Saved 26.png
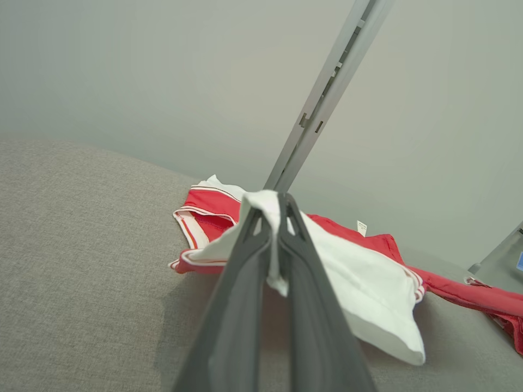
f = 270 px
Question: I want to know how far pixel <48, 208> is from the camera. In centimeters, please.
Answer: 28.7 centimetres

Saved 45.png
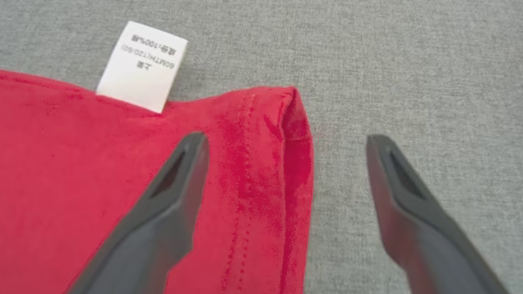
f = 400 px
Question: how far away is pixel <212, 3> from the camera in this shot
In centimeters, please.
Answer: 20.3 centimetres

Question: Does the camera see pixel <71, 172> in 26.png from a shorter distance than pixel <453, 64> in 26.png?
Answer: Yes

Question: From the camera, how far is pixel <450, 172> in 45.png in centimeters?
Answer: 15.0 centimetres

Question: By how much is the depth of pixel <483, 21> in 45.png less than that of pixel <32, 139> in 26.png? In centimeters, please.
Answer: 19.2 centimetres

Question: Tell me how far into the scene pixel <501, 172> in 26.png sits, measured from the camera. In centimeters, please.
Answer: 85.9 centimetres

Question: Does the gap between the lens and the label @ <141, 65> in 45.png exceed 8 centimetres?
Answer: Yes

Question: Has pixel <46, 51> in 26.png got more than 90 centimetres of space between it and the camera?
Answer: No

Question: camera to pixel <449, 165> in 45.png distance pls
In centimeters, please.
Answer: 15.1 centimetres

